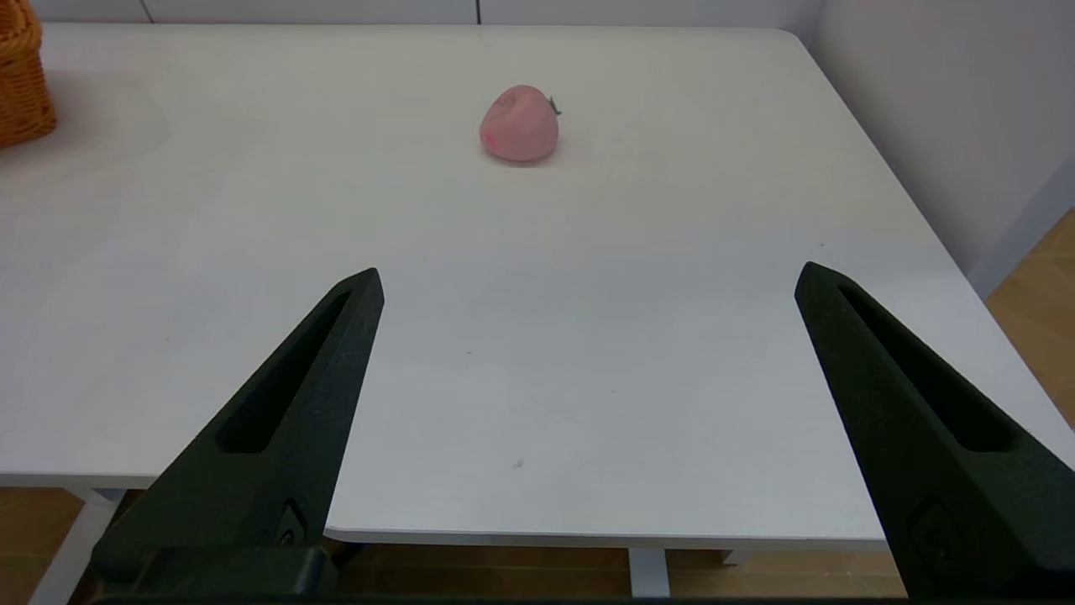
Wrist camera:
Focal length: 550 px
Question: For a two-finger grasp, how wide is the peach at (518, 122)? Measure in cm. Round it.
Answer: 6 centimetres

